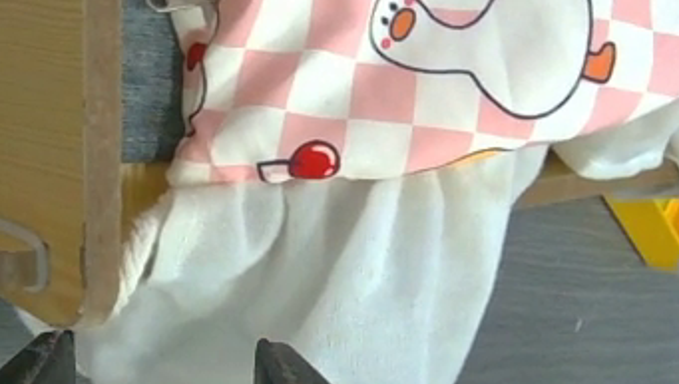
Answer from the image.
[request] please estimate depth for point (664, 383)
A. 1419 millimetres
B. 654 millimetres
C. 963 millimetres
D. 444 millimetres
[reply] B.
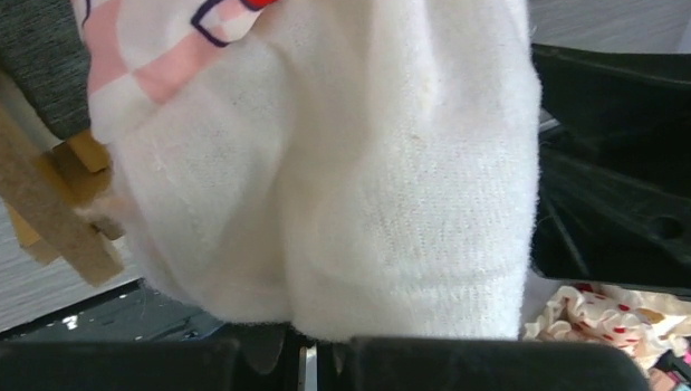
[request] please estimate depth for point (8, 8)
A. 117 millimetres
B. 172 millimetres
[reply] A.
